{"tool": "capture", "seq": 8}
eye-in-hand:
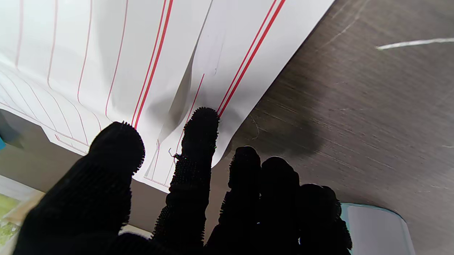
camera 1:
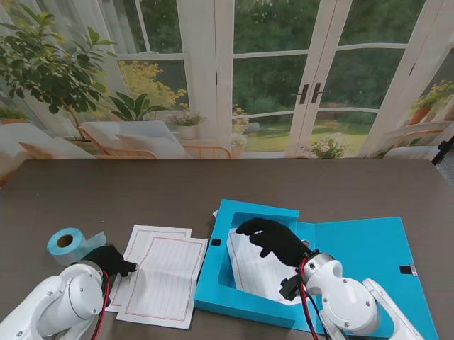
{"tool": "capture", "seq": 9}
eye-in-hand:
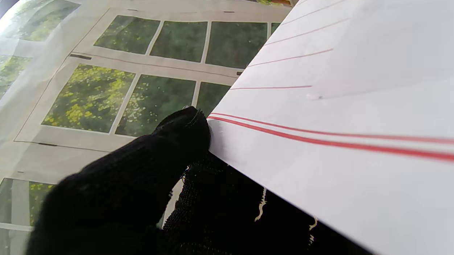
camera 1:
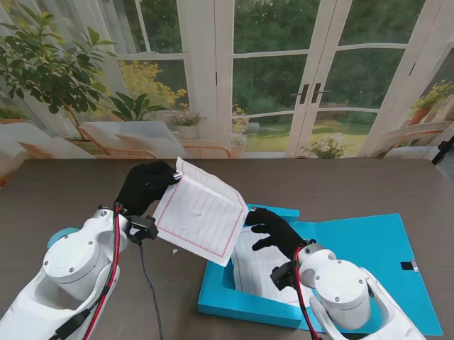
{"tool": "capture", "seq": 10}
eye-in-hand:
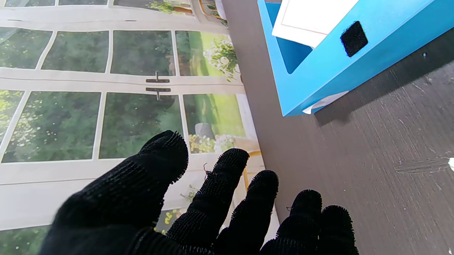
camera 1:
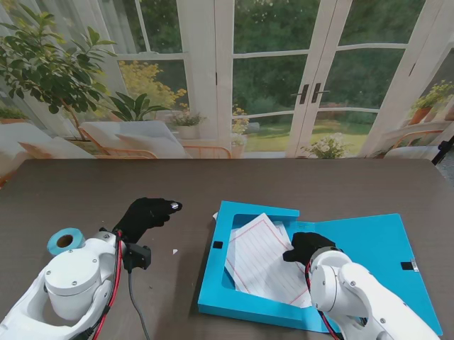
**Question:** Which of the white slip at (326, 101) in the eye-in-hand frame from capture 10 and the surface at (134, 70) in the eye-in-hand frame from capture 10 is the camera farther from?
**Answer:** Out of the white slip at (326, 101) in the eye-in-hand frame from capture 10 and the surface at (134, 70) in the eye-in-hand frame from capture 10, the one further from the camera is the surface at (134, 70) in the eye-in-hand frame from capture 10.

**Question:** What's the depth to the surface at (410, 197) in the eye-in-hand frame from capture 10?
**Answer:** As far as I can tell, the surface at (410, 197) in the eye-in-hand frame from capture 10 is 201mm from the camera.

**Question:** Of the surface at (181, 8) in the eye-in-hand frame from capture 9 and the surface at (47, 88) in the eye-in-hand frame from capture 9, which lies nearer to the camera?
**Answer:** When the surface at (181, 8) in the eye-in-hand frame from capture 9 and the surface at (47, 88) in the eye-in-hand frame from capture 9 are compared by distance to the camera, the closer is the surface at (47, 88) in the eye-in-hand frame from capture 9.

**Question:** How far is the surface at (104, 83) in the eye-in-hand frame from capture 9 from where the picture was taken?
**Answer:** The scene depth at the surface at (104, 83) in the eye-in-hand frame from capture 9 is 502mm.

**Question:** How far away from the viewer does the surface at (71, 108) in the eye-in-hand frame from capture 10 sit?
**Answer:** The range from the camera to the surface at (71, 108) in the eye-in-hand frame from capture 10 is 472mm.

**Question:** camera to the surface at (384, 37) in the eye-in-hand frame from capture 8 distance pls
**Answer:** The camera is separated from the surface at (384, 37) in the eye-in-hand frame from capture 8 by 79mm.

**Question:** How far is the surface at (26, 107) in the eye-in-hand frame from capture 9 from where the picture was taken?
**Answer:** The range from the camera to the surface at (26, 107) in the eye-in-hand frame from capture 9 is 450mm.

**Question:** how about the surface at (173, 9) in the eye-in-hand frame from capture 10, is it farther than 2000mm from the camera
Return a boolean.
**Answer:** False

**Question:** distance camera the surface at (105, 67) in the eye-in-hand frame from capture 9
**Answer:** The depth of the surface at (105, 67) in the eye-in-hand frame from capture 9 is 520mm.

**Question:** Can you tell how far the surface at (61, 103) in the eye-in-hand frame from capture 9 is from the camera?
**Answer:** The surface at (61, 103) in the eye-in-hand frame from capture 9 is at a depth of 460mm.

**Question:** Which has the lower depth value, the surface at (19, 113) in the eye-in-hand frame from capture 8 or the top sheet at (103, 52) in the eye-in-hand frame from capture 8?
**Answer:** Checking the surface at (19, 113) in the eye-in-hand frame from capture 8 against the top sheet at (103, 52) in the eye-in-hand frame from capture 8, the one with less depth is the top sheet at (103, 52) in the eye-in-hand frame from capture 8.

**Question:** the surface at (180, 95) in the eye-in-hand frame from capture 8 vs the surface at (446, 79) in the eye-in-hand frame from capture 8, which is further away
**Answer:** Of the pair the surface at (180, 95) in the eye-in-hand frame from capture 8 and the surface at (446, 79) in the eye-in-hand frame from capture 8, the one farther out is the surface at (180, 95) in the eye-in-hand frame from capture 8.

